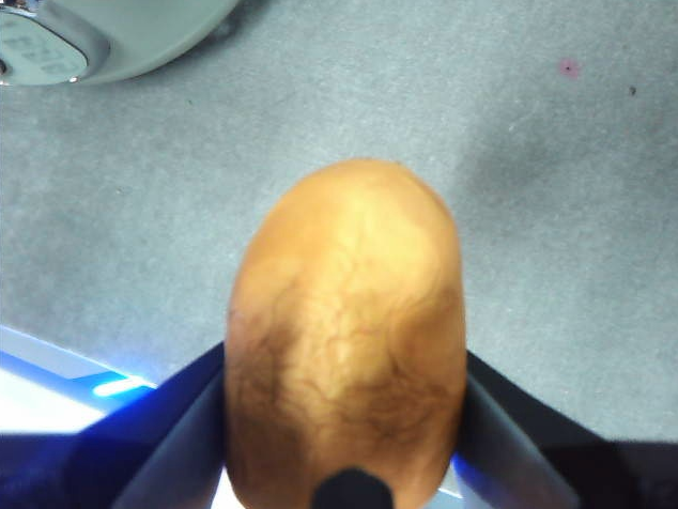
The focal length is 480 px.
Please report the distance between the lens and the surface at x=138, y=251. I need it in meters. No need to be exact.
0.31 m

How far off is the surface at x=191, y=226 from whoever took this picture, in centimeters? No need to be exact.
30 cm

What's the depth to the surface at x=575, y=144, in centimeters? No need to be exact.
27 cm

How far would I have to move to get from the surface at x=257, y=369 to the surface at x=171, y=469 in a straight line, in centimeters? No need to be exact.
2 cm

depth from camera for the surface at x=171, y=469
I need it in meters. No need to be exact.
0.08 m

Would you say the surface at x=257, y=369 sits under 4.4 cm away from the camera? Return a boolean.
false

